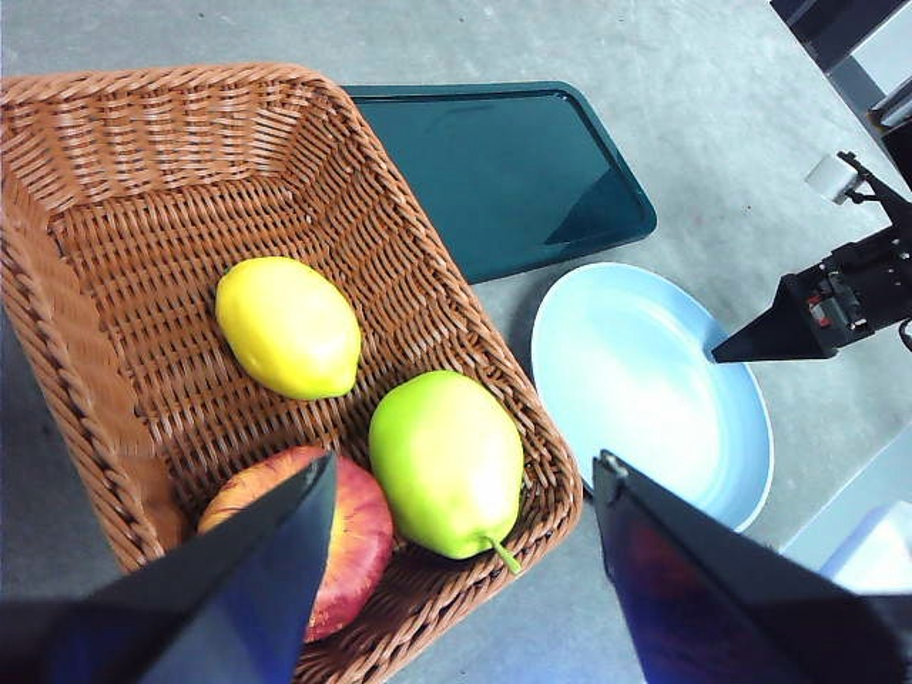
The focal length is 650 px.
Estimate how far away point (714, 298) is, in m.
0.553
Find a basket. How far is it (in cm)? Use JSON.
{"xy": [429, 305], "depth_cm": 35.3}
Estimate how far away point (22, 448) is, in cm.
27.8
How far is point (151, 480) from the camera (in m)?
0.260
